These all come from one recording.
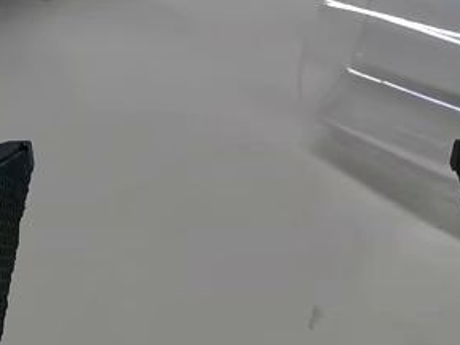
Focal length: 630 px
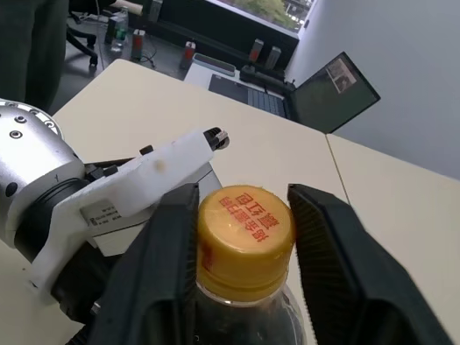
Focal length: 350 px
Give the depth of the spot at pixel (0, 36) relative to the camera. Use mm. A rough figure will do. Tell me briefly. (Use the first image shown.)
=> It's 319 millimeters away.
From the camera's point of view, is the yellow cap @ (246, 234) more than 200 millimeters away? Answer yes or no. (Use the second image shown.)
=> no
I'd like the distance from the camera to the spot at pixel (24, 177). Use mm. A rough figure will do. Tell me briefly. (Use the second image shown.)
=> Estimated at 157 millimeters.
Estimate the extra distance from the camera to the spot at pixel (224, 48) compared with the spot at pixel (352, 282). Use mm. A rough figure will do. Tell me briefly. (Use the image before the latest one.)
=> The spot at pixel (224, 48) is 101 millimeters farther back.
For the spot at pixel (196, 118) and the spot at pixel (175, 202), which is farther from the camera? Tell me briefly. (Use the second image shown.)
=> the spot at pixel (196, 118)
